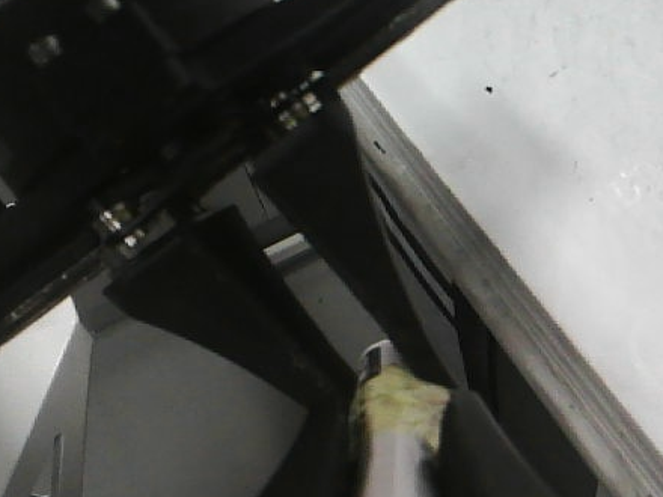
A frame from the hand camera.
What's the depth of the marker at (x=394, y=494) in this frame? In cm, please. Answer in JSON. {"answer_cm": 8.9}
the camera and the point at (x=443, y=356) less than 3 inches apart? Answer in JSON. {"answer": false}
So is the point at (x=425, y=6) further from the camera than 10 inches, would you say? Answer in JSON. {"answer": false}
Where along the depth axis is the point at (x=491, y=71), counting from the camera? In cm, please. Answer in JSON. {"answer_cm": 27.3}
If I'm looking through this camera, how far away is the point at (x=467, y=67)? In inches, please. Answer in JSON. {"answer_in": 11.1}
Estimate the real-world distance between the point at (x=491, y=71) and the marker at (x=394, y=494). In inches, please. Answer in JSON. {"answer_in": 8.4}
